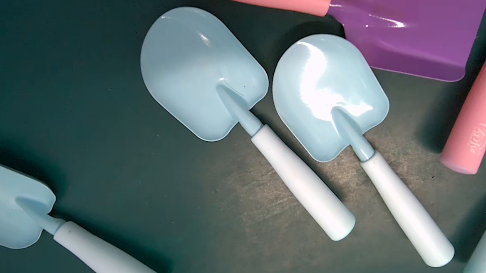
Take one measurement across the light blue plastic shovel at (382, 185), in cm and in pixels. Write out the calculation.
Actual span ≈ 20.5 cm
Endpoints: (295, 43), (432, 266)
Span in pixels = √((432 - 295)² + (266 - 43)²) = 262 px
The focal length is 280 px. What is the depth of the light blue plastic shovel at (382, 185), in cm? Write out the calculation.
Depth = focal length × actual span / span in pixels = 280 × 20.5 / 262 = 21.9 cm
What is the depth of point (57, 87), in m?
0.22
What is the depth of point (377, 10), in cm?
19.6
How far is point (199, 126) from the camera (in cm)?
21.7
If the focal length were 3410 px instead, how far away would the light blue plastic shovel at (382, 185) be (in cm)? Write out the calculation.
Depth = focal length × actual span / span in pixels = 3410 × 20.5 / 262 = 266.8 cm
